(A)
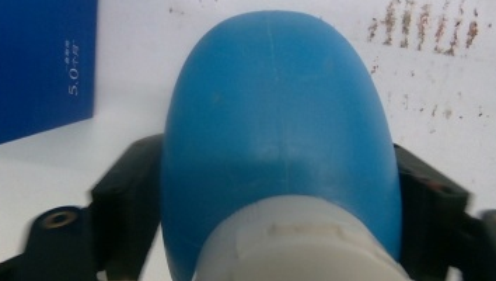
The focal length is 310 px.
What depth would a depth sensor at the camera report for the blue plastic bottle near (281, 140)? roughly 7.0 cm
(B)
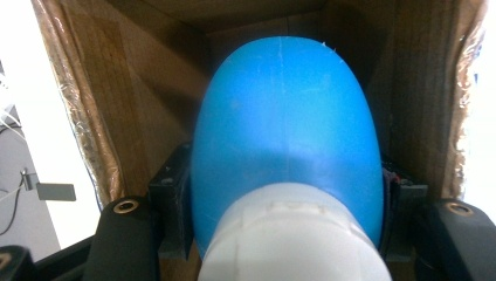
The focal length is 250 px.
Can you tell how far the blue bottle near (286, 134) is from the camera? roughly 7.0 cm
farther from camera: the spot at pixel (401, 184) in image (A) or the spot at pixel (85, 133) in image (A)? the spot at pixel (85, 133) in image (A)
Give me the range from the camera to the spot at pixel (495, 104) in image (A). roughly 22.5 cm
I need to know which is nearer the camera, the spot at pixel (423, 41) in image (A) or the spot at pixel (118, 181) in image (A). the spot at pixel (118, 181) in image (A)
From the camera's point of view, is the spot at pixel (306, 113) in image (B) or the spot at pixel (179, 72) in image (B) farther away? the spot at pixel (179, 72) in image (B)
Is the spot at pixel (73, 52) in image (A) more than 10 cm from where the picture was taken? yes
